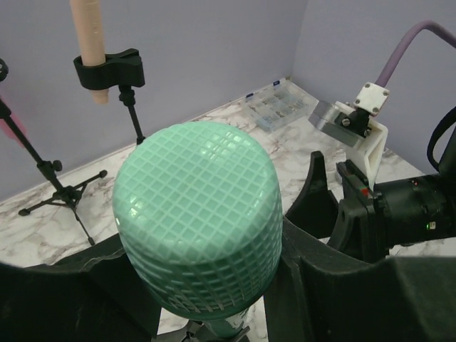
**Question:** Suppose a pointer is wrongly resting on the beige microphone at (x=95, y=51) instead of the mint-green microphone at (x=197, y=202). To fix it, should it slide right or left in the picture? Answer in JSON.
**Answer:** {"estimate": "right"}

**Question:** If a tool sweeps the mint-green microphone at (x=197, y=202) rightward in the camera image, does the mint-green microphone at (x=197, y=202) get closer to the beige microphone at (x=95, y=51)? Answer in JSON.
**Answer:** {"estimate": "no"}

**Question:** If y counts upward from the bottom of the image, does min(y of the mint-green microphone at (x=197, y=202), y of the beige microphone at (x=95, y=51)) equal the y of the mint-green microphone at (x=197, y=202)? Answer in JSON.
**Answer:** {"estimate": "yes"}

